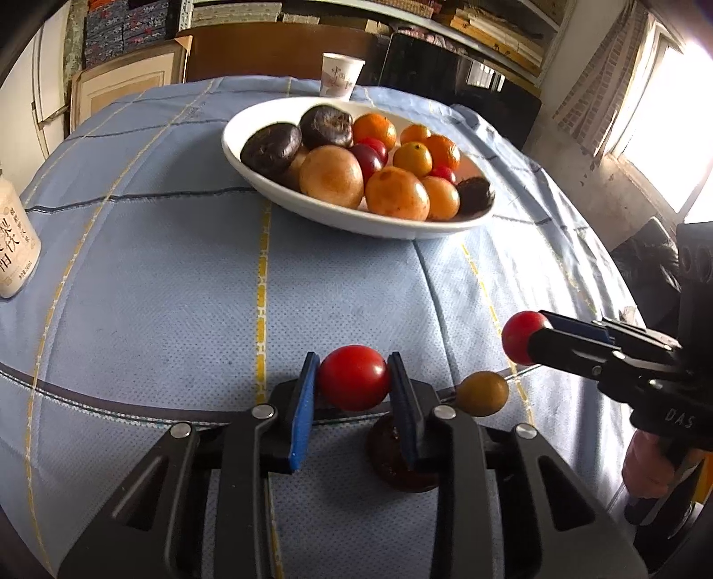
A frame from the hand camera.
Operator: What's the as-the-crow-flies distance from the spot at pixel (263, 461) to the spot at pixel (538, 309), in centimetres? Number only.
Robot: 23.7
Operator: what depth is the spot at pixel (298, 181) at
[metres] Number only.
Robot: 0.164
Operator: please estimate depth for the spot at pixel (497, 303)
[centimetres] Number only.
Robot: 19.1
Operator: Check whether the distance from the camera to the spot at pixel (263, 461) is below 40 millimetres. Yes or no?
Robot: no
